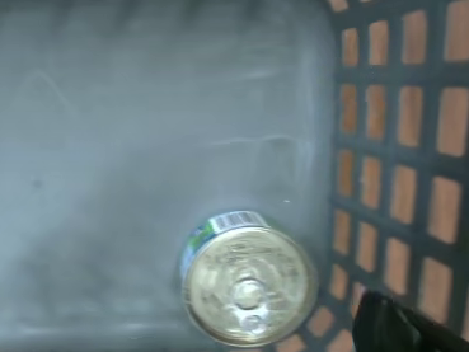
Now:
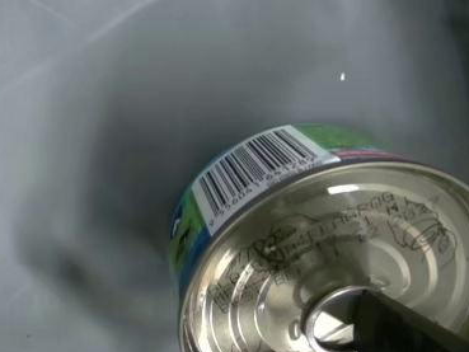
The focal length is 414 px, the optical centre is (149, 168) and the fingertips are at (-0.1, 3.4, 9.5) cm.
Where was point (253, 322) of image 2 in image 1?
[214, 279]
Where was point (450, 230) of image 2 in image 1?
[298, 274]
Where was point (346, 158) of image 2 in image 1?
[271, 229]
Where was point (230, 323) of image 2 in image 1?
[206, 276]
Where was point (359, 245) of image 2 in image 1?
[264, 264]
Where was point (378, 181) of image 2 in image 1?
[279, 242]
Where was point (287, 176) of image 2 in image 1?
[250, 225]
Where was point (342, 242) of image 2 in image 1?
[259, 260]
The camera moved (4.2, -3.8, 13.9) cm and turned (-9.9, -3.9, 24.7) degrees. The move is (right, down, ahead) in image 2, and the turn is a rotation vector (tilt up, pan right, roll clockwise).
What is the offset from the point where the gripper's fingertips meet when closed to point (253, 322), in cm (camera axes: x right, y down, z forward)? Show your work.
In image 1: (214, 279)
Lens distortion: small
Without the rotation = (214, 279) rotated by (9.9, 3.9, -24.7) degrees = (266, 166)
Parallax in y = 166 − 322 = -156 px
Pixels from centre = 166 − 168 = -2 px
Depth = (focal length × move down − pixels from centre × move ahead) ÷ parallax = (414 × (-3.8) − (-2) × 13.9) ÷ (-156) = (-1573.2 − (-27.8)) ÷ (-156) = -1545.4 ÷ (-156) = 9.9 cm
Right of the camera = (x − centre x) × depth ÷ focal length = (253 − 149) × 9.9 ÷ 414 = 2.5 cm
Down from the camera = (y − centre y) × depth ÷ focal length = (322 − 168) × 9.9 ÷ 414 = 3.7 cm
Offset = (right, down, depth) − fingertips = (2.5, 3.7, 9.9) − (-0.1, 3.4, 9.5) = (2.6, 0.3, 0.4) cm
Is that point where the fingertips would close? maybe
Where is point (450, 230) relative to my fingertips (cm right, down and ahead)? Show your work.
In image 1: (298, 274)
Lens distortion: small
Without the rotation = (298, 274) rotated by (9.9, 3.9, -24.7) degrees = (344, 126)
Parallax in x = 344 − 450 = -106 px
Pixels from centre = 344 − 149 = 195 px
Depth = (focal length × move right − pixels from centre × move ahead) ÷ parallax = (414 × 4.2 − 195 × 13.9) ÷ (-106) = (1738.8 − 2710.5) ÷ (-106) = -971.7 ÷ (-106) = 9.2 cm
Right of the camera ≈ 6.8 cm
Down from the camera ≈ 1.4 cm
Offset = (right, down, depth) − fingertips = (6.8, 1.4, 9.2) − (-0.1, 3.4, 9.5) = (6.9, -2.0, -0.3) cm
Is that point where the fingertips would close? no
